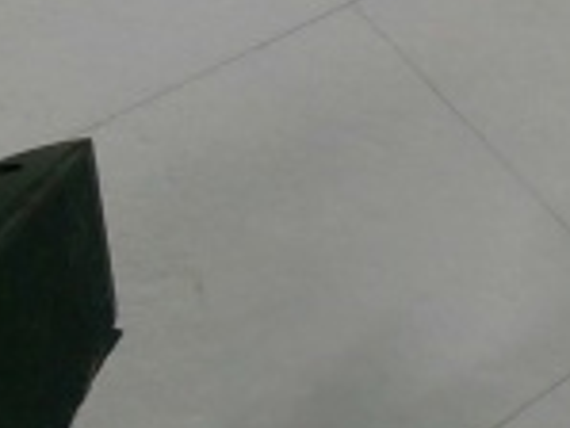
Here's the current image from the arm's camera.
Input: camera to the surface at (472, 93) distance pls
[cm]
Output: 16.7 centimeters.
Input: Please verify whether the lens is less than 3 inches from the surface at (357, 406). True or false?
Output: False.
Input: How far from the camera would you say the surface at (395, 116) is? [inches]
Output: 6.5 inches.
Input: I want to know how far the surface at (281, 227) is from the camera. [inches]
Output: 6.0 inches.
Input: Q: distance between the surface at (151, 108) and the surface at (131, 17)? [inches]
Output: 1.0 inches.
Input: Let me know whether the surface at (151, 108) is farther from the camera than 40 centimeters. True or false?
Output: False.
